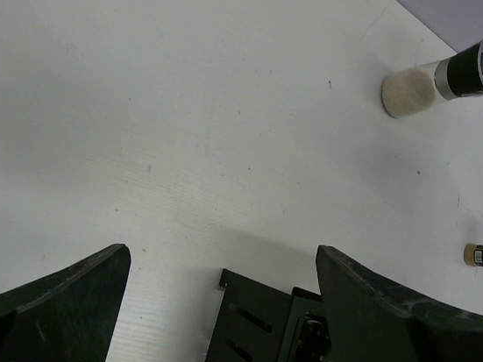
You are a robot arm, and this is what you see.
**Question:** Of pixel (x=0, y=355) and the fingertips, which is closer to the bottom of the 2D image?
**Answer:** pixel (x=0, y=355)

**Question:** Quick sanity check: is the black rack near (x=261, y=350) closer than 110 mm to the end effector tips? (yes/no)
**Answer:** no

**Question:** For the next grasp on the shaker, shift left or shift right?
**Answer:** right

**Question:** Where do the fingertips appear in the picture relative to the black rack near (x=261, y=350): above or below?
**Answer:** above

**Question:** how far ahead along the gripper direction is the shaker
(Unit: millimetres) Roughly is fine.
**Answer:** approx. 297 mm

